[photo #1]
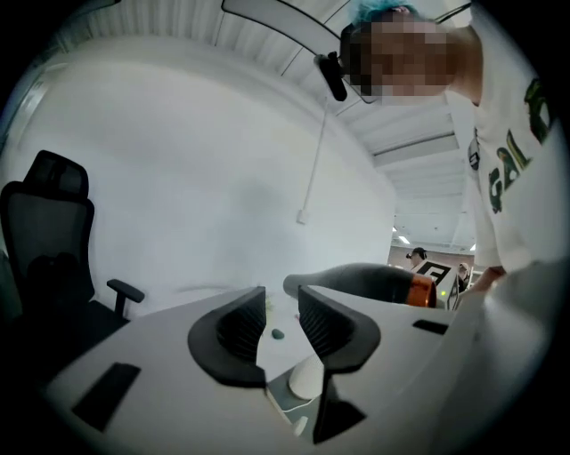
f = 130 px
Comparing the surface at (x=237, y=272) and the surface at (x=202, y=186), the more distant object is the surface at (x=237, y=272).
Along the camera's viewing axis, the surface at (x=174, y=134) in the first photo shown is 537 mm out.
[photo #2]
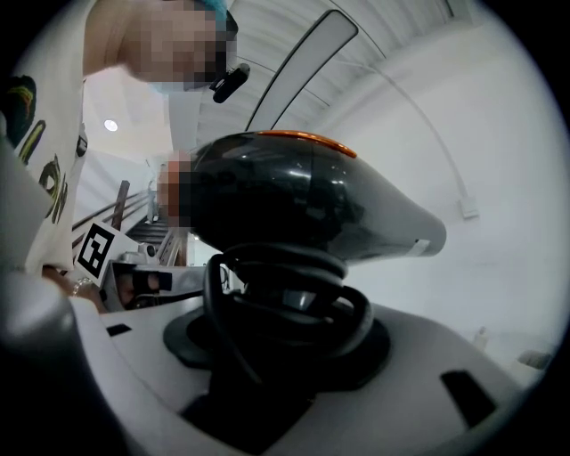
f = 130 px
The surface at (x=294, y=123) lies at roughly 1233 mm from the camera.
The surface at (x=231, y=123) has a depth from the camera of 1147 mm.
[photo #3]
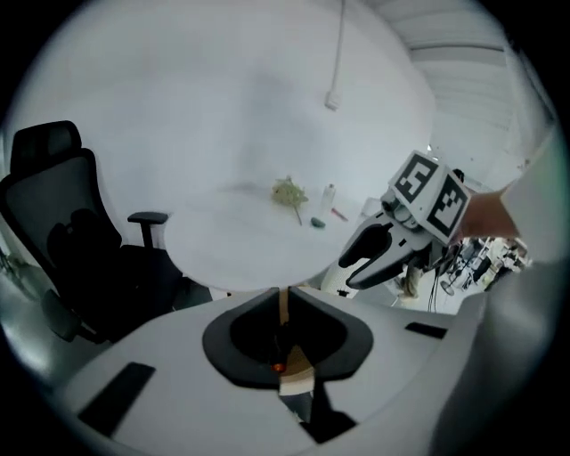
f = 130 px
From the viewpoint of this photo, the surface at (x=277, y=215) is 477 mm away.
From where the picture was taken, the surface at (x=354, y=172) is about 898 mm away.
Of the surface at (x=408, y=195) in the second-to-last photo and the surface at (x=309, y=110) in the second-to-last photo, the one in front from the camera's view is the surface at (x=408, y=195) in the second-to-last photo.
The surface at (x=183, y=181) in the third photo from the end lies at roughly 588 mm from the camera.
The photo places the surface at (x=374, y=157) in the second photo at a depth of 715 mm.
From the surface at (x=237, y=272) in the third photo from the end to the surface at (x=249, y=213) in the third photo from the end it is 354 mm.
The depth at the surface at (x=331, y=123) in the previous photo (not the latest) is 1002 mm.
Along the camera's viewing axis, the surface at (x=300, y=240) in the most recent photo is 363 mm out.
